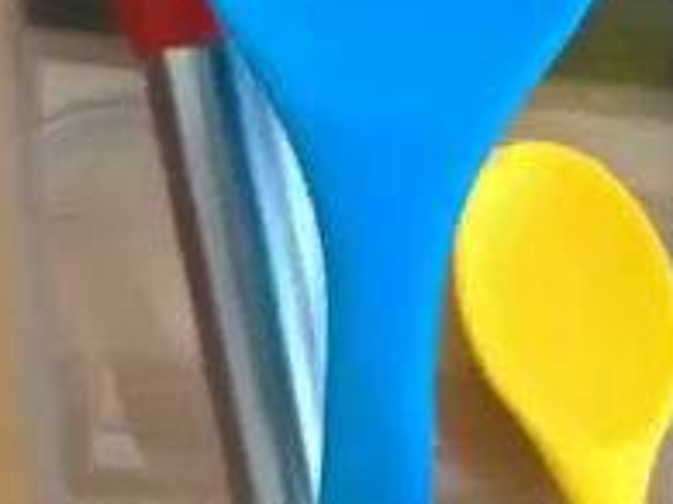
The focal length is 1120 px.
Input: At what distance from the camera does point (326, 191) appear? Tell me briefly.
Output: The z-distance from the camera to point (326, 191) is 93 mm.
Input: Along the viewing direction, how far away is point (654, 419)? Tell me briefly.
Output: Along the camera's viewing axis, point (654, 419) is 194 mm out.
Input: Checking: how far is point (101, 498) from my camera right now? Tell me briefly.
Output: The camera is separated from point (101, 498) by 189 mm.
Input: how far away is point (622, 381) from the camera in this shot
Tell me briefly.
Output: From the viewpoint of this photo, point (622, 381) is 197 mm away.
